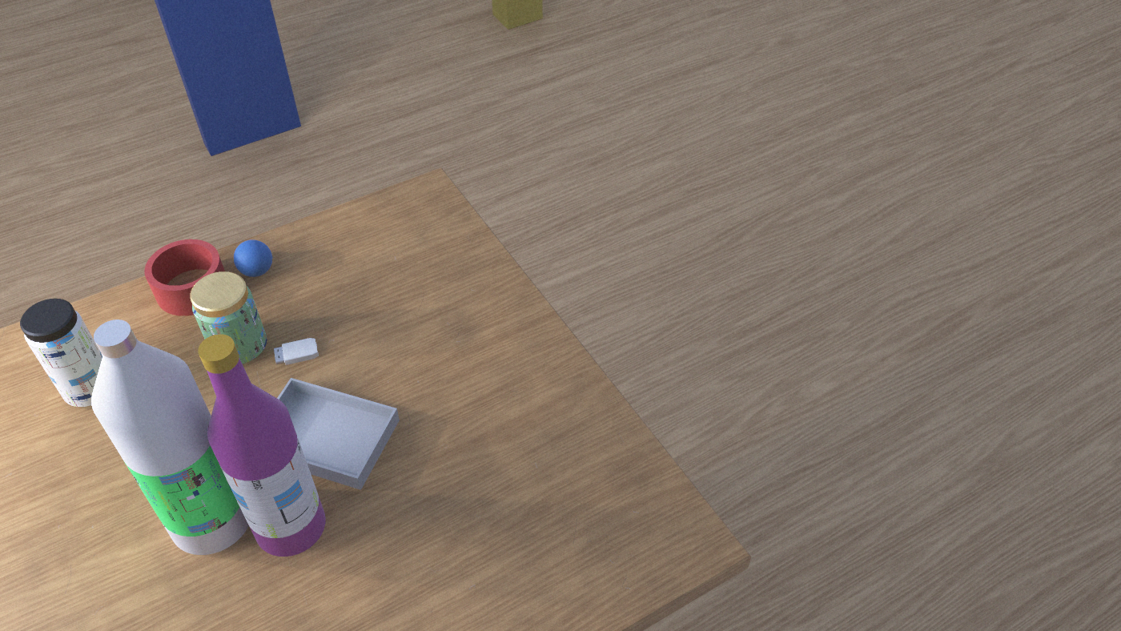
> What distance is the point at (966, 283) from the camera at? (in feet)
7.5 feet.
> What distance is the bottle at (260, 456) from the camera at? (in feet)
2.9 feet.
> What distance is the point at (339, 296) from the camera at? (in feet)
4.2 feet.
